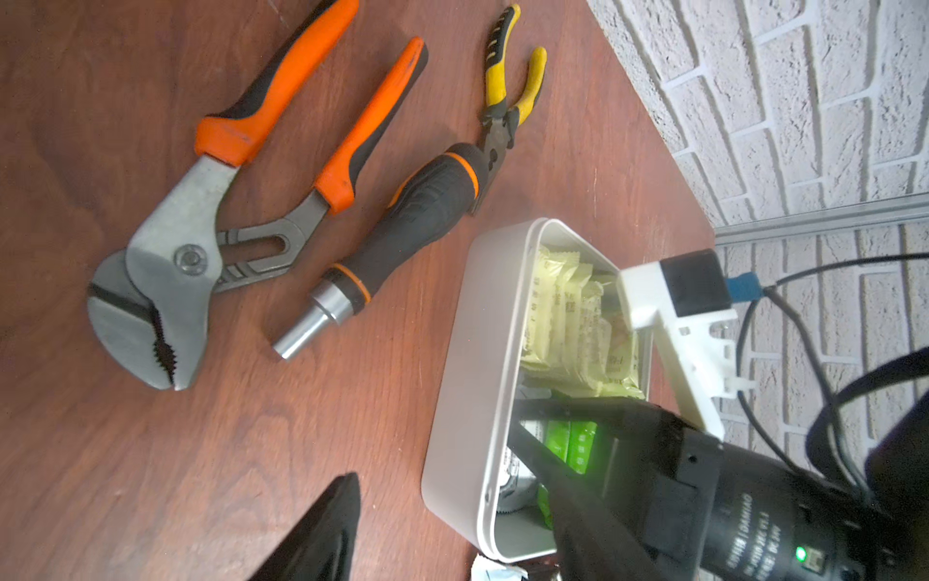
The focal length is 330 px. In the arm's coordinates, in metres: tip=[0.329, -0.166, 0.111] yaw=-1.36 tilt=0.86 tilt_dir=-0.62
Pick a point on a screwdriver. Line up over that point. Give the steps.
Screwdriver: pixel (402, 236)
Spot straight below the gripper: (336, 410)
Gap right in the image ≈ 0.021 m
Gap up in the image ≈ 0.084 m
Image right, in the arm's axes = (cos(yaw), sin(yaw)) = (cos(-1.36), sin(-1.36)) = (0.209, -0.978)
Image up, in the arm's axes = (-sin(yaw), cos(yaw)) = (0.978, 0.209)
Move = gap right * image right + gap up * image up = 0.021 * (0.209, -0.978) + 0.084 * (0.978, 0.209) = (0.087, -0.003) m
New position = tip + move = (0.329, -0.166) + (0.087, -0.003) = (0.416, -0.169) m
Length of the move = sqrt(0.087^2 + (-0.003)^2) = 0.087 m
Lined up to begin with (within 0.02 m)? 0.087 >= 0.02, so no
